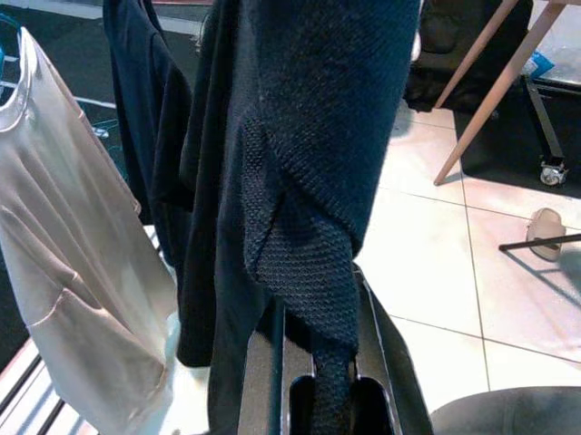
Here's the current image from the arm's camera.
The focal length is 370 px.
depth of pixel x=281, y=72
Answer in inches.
2.7 inches
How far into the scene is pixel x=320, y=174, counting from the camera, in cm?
6.7 centimeters
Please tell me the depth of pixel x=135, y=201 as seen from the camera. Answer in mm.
558 millimeters
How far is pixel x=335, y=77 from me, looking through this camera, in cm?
6.6 centimeters
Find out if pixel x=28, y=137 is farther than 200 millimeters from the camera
Yes
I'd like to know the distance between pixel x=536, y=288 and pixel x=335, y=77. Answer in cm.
135.1 centimeters
